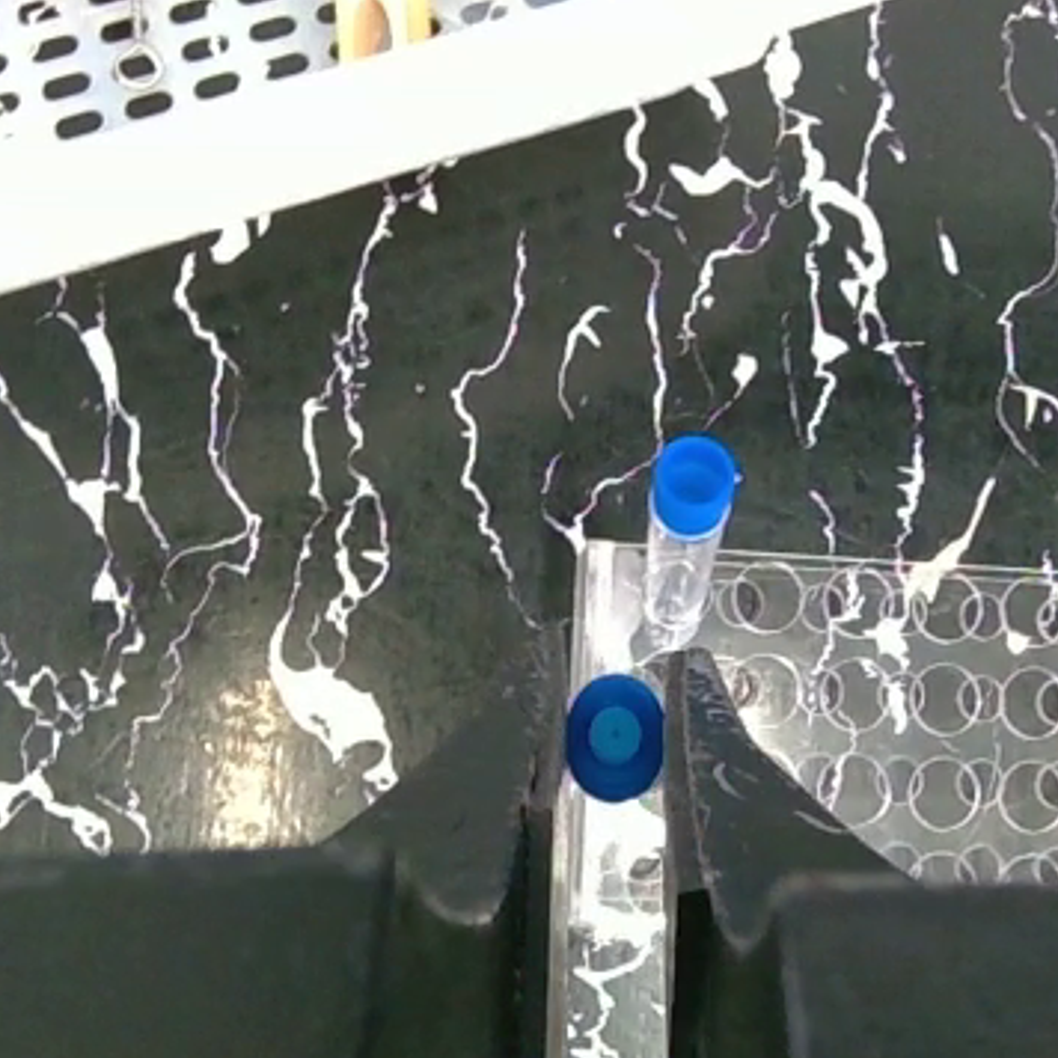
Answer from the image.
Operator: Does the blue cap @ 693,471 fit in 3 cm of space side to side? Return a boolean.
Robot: True
